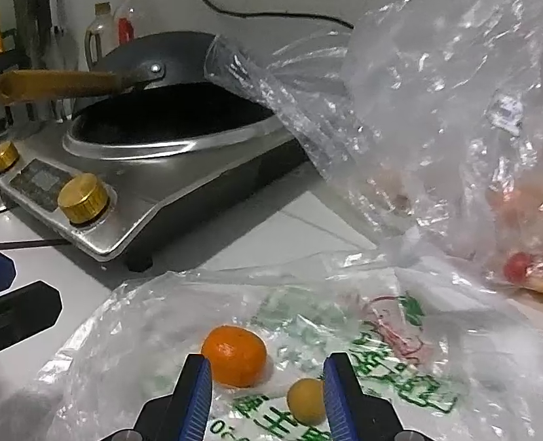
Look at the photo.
Range to point (25, 83) (inches)? Number only.
Answer:
10.1
Point (275, 172) — depth (inches)? Number only.
Answer:
18.5
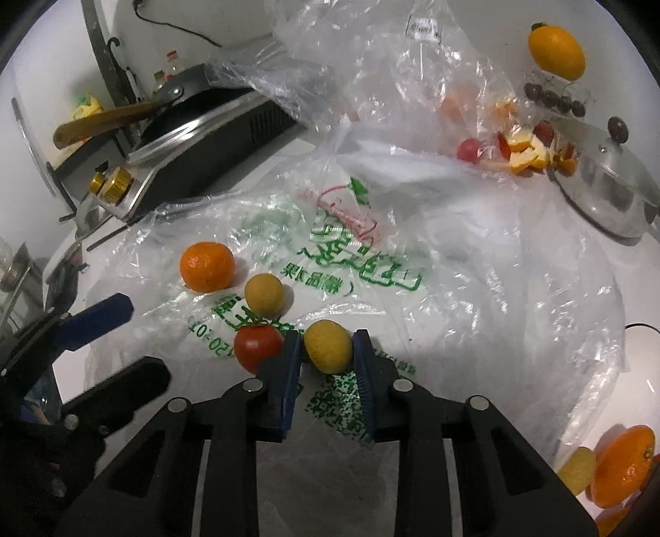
Range to point (302, 167) (inches)? Number only.
Answer:
7.2
Point (278, 136) — depth (inches)? Number only.
Answer:
14.6
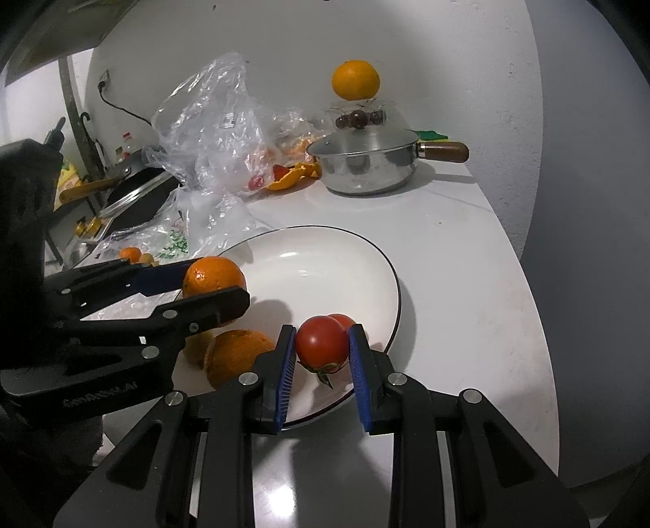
Range to point (377, 295) (inches)? Number only.
Answer:
6.5
Point (462, 174) — depth (inches)? Number only.
Answer:
13.2
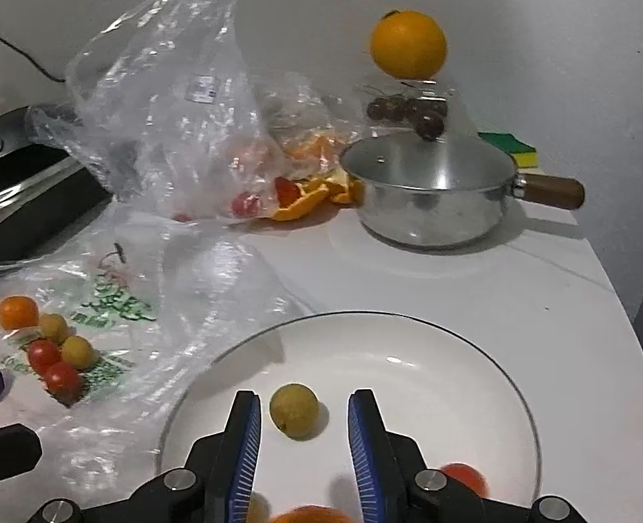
Range to point (33, 243) (inches)? Number only.
Answer:
17.3
Point (123, 447) — depth (inches)? Number only.
Answer:
7.7
